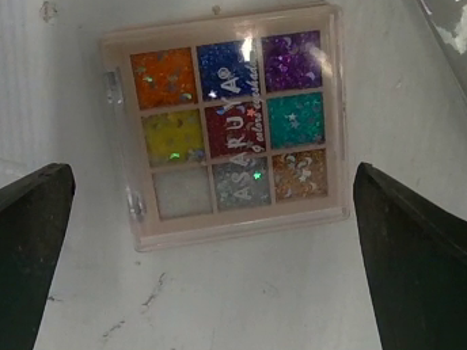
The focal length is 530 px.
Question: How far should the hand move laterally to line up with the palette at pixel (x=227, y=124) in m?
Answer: 0.004 meters to the right, approximately.

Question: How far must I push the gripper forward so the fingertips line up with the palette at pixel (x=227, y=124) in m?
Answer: Approx. 0.021 meters.

